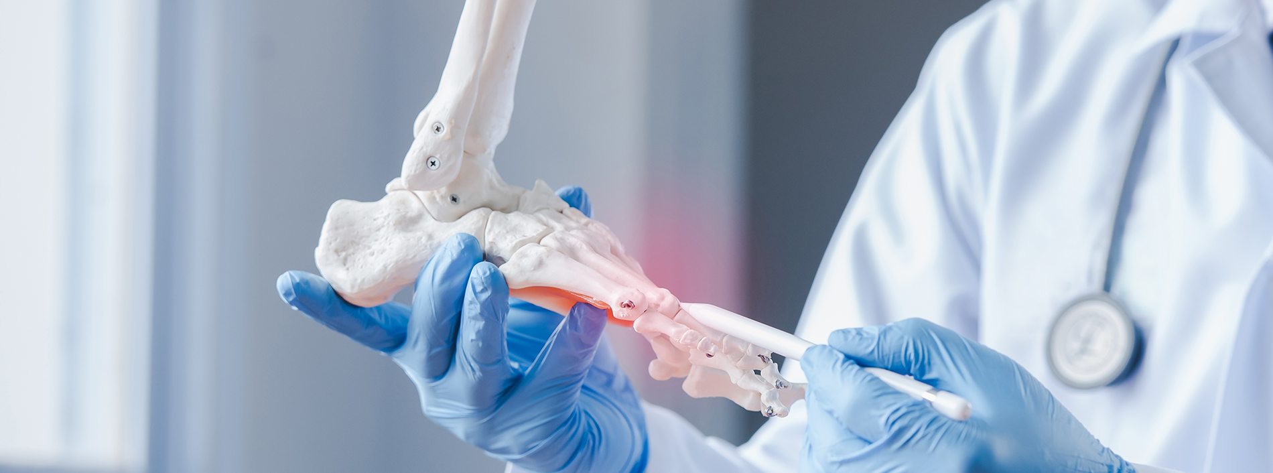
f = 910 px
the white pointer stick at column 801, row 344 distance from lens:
377 mm.
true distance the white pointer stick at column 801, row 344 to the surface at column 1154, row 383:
316 mm.
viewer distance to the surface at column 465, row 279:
431 mm.
